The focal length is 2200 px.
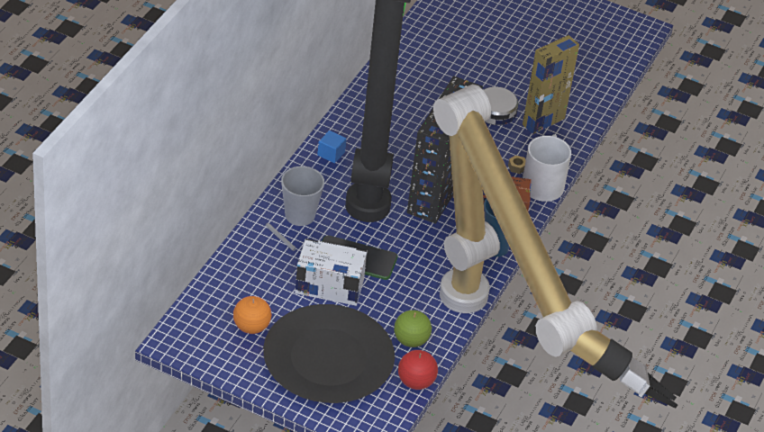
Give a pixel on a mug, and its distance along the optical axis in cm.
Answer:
(547, 166), 423.5 cm

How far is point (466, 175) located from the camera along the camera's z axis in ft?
12.78

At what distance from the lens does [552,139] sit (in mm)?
4291

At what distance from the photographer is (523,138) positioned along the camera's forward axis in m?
4.42

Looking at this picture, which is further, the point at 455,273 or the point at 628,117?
the point at 628,117

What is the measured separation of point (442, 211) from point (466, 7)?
0.63m

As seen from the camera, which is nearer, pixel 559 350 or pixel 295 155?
pixel 559 350

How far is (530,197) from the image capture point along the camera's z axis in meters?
4.20

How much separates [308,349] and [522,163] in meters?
0.66

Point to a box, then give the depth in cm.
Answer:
[550,84], 435.8 cm

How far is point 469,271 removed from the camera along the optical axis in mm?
4014

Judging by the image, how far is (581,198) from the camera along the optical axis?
213.52 inches

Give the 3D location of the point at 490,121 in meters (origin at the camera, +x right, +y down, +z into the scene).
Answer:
(0.218, -0.191, 4.433)

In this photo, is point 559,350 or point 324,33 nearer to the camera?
point 559,350

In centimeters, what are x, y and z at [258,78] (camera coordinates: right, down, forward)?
(-25.4, -28.2, 451.5)

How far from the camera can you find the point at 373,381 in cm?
391.7

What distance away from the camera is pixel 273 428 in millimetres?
4823

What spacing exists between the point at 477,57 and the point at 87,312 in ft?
3.32

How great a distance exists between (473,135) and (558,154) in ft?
1.79
